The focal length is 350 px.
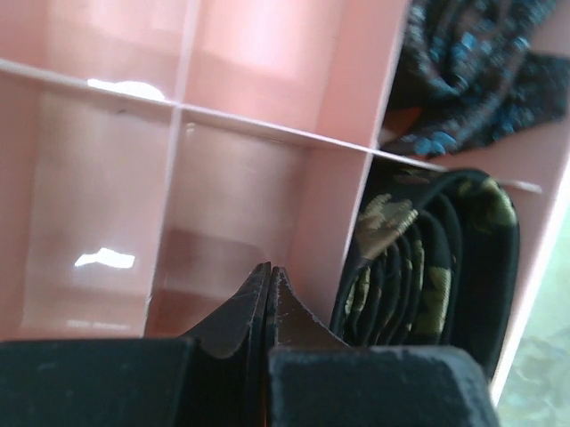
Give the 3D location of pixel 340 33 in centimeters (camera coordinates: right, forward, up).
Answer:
(2.3, 16.1, 8.6)

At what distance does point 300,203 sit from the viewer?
0.173 metres

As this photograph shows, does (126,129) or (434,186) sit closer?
(434,186)

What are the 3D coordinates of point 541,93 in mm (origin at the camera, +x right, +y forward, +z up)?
(91, 124, 44)

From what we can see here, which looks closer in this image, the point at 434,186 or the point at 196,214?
the point at 434,186

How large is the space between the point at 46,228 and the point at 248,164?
93mm

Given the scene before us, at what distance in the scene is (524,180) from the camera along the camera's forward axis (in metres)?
0.132

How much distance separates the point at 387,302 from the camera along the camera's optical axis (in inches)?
5.10

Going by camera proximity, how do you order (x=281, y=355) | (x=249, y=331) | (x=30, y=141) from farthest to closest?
1. (x=30, y=141)
2. (x=249, y=331)
3. (x=281, y=355)

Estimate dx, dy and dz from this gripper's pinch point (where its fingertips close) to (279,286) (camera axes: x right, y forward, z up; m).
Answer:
(0.004, -0.035, 0.001)

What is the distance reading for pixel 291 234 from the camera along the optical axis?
0.577 feet

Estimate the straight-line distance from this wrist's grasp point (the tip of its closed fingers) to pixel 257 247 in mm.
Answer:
28

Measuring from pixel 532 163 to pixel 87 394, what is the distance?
5.99 inches

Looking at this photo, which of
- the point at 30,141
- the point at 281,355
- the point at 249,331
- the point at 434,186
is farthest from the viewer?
the point at 30,141

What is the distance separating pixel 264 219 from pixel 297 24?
0.092 m

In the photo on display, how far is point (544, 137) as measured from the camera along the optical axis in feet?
0.415

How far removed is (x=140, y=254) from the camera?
0.162 m

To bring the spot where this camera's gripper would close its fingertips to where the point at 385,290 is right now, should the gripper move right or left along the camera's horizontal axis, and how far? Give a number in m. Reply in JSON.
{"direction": "right", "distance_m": 0.044}

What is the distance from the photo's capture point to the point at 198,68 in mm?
152

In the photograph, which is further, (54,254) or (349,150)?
(54,254)

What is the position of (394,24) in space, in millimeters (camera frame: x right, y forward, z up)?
(36, 119, 67)

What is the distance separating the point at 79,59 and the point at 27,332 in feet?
0.406

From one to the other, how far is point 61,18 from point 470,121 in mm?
166

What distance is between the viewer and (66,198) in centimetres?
15.0

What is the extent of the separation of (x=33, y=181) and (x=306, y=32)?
0.137 metres

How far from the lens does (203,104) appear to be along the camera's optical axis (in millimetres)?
156

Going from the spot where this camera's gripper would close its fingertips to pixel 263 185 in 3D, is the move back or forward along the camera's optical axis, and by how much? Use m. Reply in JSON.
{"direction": "forward", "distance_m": 0.020}
